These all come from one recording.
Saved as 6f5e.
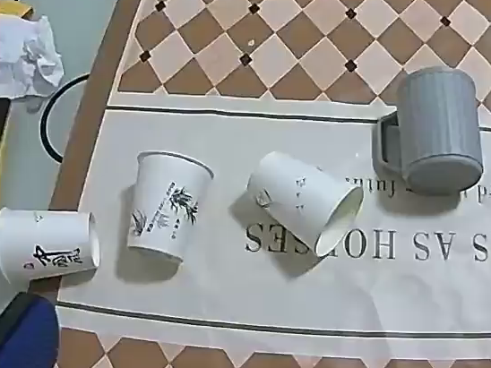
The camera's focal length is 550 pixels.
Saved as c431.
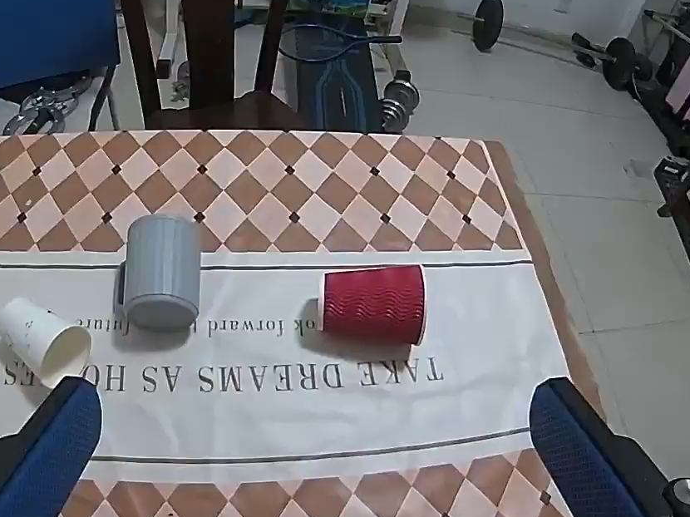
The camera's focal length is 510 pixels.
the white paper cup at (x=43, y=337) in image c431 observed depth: 43.1 centimetres.
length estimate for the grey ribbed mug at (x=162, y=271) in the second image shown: 12.1 centimetres.
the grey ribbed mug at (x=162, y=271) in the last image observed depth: 48.4 centimetres.
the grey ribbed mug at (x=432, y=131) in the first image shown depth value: 48.4 centimetres.
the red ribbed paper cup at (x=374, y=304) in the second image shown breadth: 10.3 centimetres.
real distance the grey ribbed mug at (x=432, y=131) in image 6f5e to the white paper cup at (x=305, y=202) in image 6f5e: 13.3 centimetres.
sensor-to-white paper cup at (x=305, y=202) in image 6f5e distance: 46.3 centimetres.
